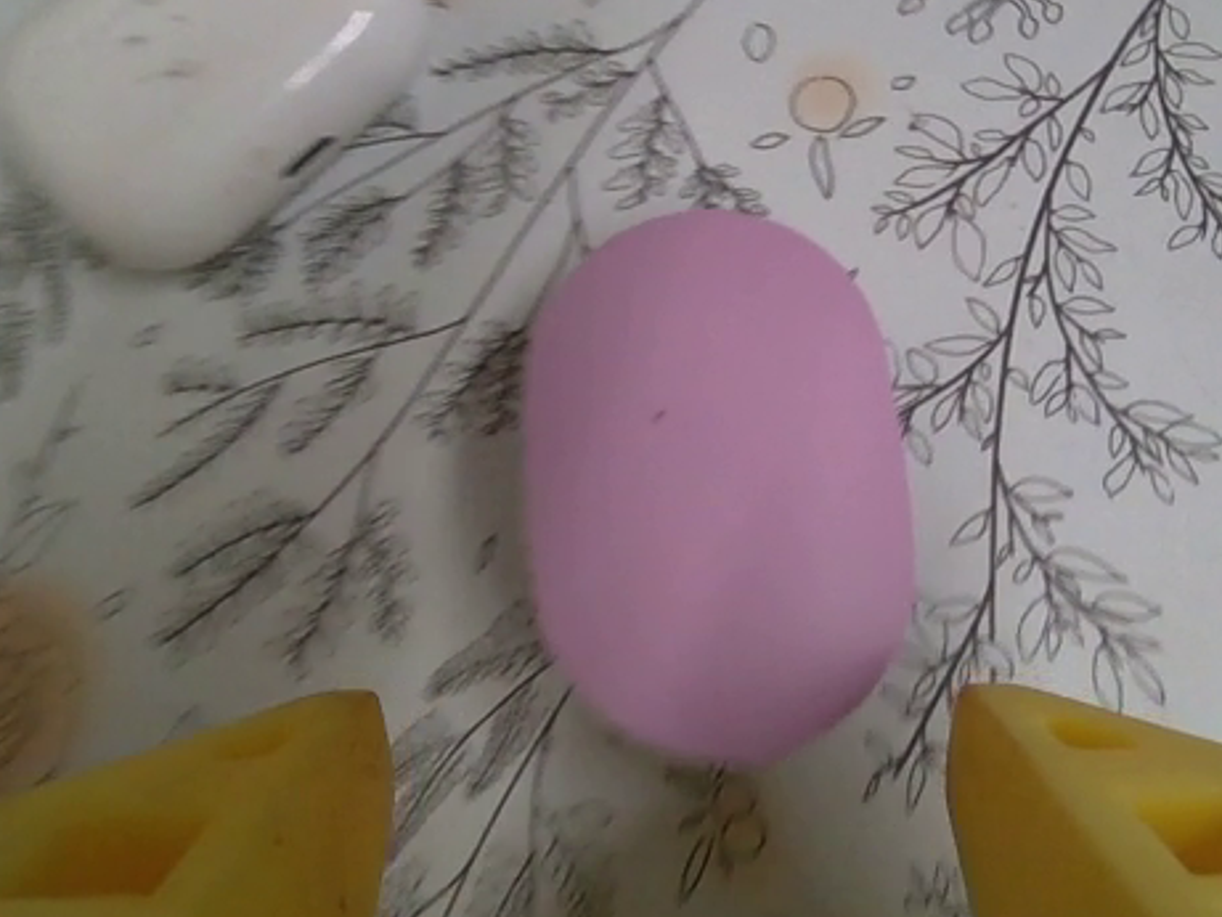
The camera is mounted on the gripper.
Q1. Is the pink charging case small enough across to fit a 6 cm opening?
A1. yes

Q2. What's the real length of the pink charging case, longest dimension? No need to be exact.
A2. It's about 6 cm long.

